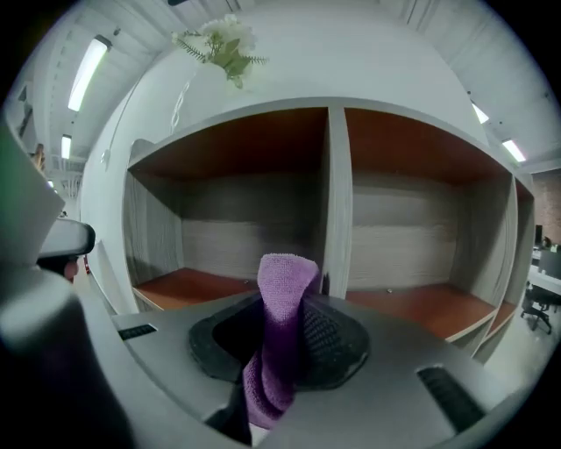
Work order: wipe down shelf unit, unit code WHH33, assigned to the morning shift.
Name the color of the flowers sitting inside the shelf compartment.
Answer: The flowers are above the shelf unit, not inside it; they're white.
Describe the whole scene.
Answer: A gripper holds a purple cloth in front of a pale shelf unit with reddish-brown surfaces inside its compartments. White flowers with green leaves are above the unit against a white wall. Bright ceiling lights are on at both sides, and an office chair is visible at the far right.
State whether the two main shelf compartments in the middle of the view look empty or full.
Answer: They look essentially empty.
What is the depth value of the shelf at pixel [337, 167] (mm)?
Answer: 79
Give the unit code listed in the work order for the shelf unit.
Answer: The unit code listed is WHH33.
